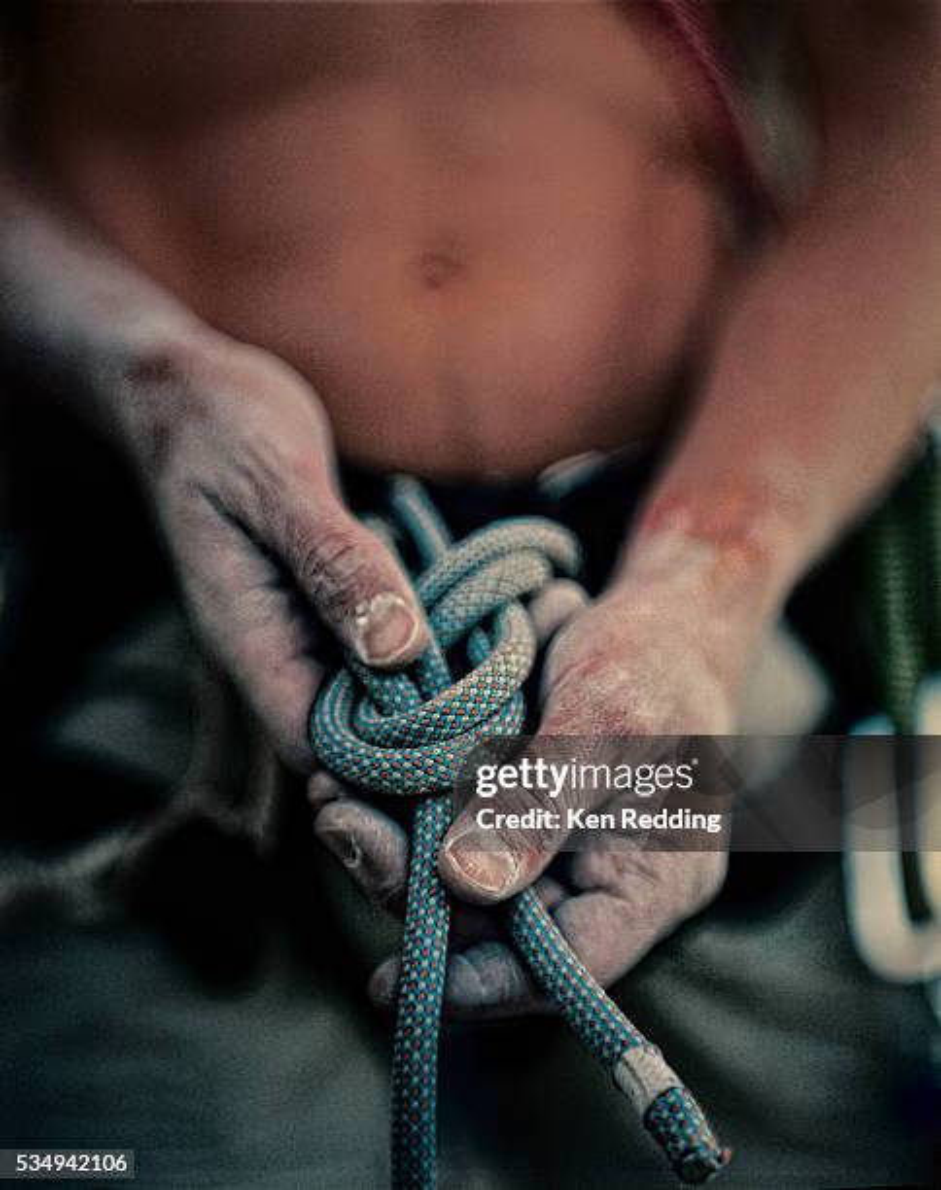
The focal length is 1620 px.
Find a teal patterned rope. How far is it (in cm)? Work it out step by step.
Pixel: (428, 765)
Edge pixels: (405, 479), (685, 1179)
Apparent size = sqrt((685 - 405)^2 + (1179 - 479)^2) = 754 px
Actual size: about 17.5 cm
Distance = focal length * actual size / apparent size = 1620 * 17.5 / 754 = 37.6 cm
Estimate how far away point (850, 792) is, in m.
0.407
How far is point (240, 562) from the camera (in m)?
0.411
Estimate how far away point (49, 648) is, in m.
0.442
